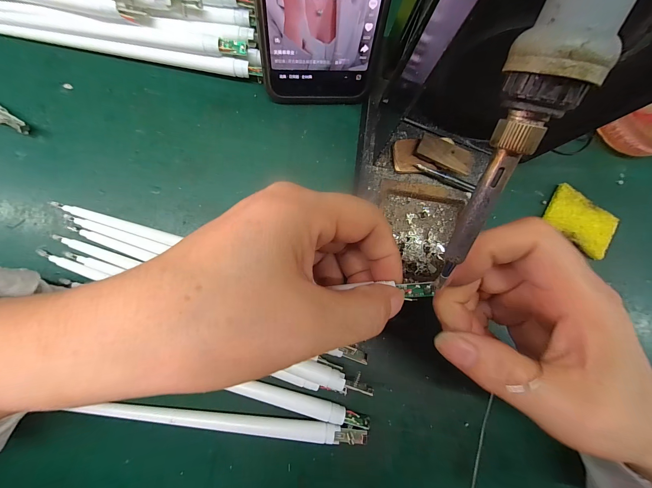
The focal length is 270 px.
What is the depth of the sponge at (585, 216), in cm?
22.2
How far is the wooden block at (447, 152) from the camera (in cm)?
19.5
